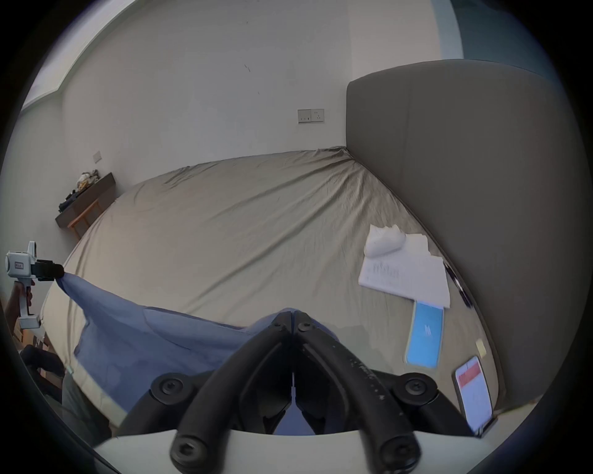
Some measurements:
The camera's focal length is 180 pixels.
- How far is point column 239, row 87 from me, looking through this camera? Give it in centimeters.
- Depth: 84.2 cm.
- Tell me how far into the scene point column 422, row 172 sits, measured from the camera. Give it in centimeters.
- Approximately 40.4 cm.
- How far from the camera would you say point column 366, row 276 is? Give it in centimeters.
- Close to 34.8 cm.
